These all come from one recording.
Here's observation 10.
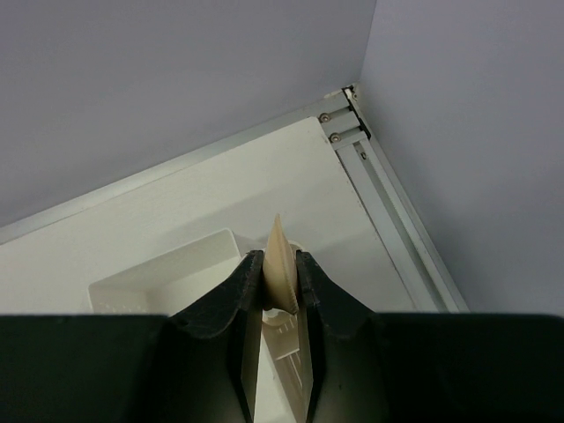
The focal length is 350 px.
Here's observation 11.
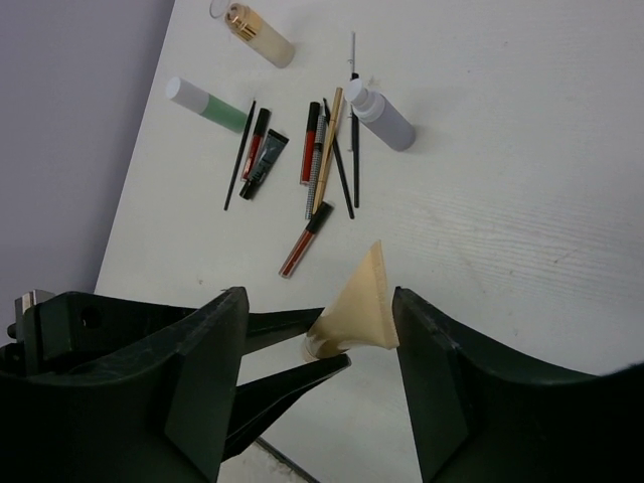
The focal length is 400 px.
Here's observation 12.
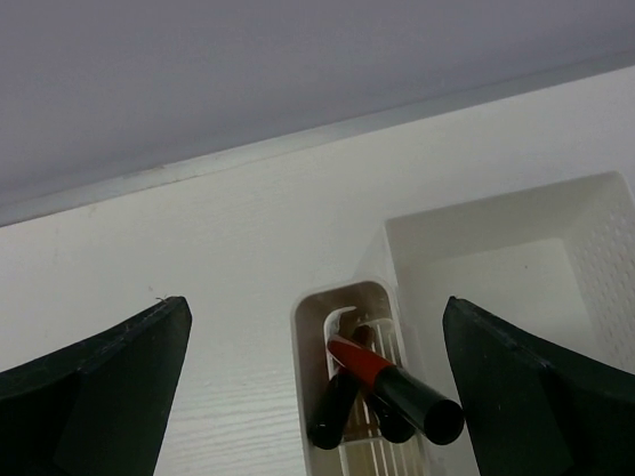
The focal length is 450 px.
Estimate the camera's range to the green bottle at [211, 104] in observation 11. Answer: Approx. 50.6 cm
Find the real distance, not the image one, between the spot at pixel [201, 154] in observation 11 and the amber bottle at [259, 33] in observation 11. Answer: Approx. 20.8 cm
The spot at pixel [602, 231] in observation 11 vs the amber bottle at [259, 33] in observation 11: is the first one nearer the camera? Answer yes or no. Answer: Yes
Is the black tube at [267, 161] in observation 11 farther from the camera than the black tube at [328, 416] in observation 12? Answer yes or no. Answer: Yes
